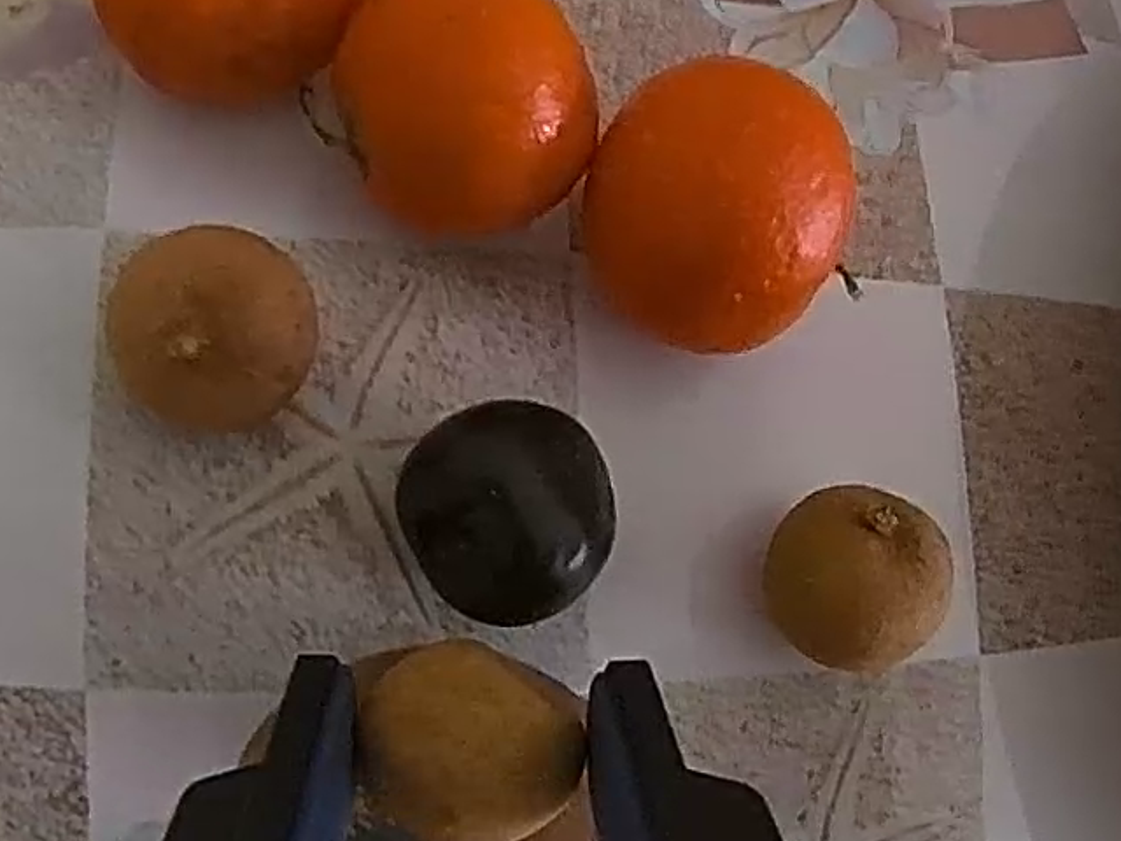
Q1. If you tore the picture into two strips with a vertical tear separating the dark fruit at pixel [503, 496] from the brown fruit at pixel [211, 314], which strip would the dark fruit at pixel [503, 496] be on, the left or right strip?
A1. right

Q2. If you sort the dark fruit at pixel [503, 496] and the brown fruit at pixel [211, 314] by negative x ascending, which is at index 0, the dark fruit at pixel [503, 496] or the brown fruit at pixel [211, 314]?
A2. the dark fruit

